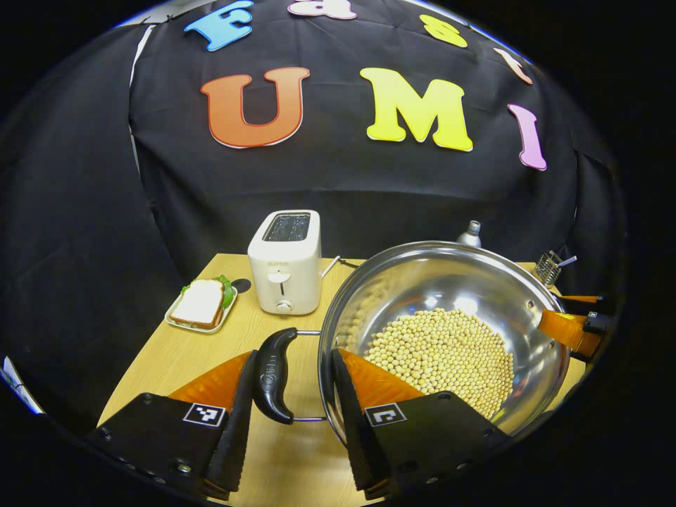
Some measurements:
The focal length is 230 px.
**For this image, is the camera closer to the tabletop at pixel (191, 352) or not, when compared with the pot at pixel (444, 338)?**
no

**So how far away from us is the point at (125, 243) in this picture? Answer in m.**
0.433 meters

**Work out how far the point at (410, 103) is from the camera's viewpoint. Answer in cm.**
49.8 centimeters

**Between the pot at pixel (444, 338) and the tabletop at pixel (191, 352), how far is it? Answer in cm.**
39.8 centimeters

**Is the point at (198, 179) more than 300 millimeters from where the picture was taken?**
yes

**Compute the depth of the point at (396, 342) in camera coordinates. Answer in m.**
0.193 meters

